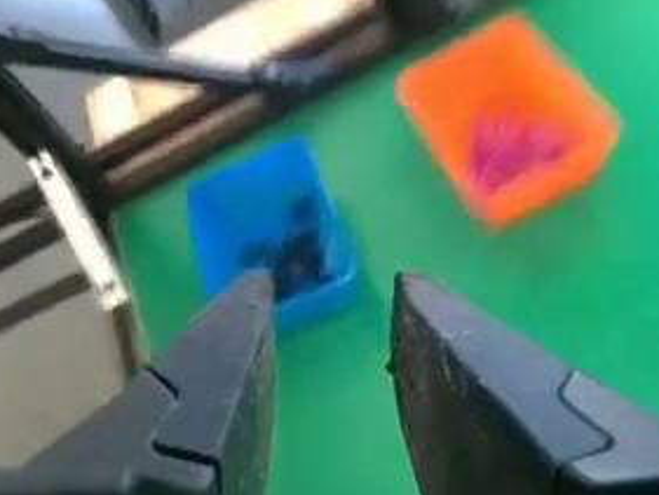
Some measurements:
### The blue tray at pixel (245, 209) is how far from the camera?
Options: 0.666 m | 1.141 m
0.666 m

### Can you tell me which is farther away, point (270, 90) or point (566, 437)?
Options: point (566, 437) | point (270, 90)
point (270, 90)

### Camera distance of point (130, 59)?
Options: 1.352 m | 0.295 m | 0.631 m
0.631 m

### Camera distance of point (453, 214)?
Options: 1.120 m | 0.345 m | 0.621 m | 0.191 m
0.621 m

